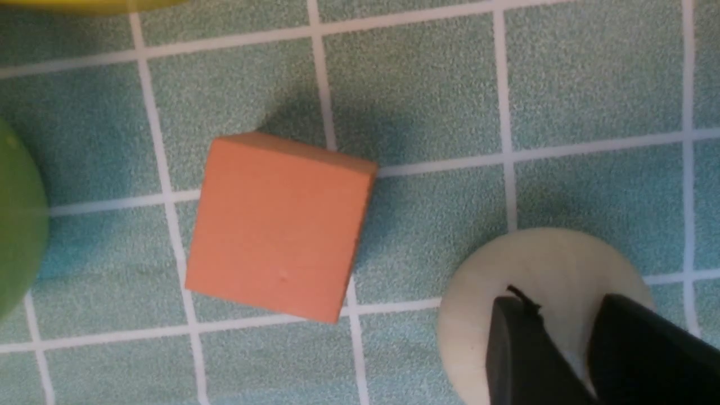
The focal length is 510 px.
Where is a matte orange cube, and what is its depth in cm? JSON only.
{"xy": [286, 189], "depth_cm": 10.8}
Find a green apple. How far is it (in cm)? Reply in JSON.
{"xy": [23, 201], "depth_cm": 11.9}
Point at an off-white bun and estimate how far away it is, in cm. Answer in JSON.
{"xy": [558, 263], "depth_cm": 12.0}
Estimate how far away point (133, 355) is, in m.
0.154
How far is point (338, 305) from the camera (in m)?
0.114
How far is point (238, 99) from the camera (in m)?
0.140
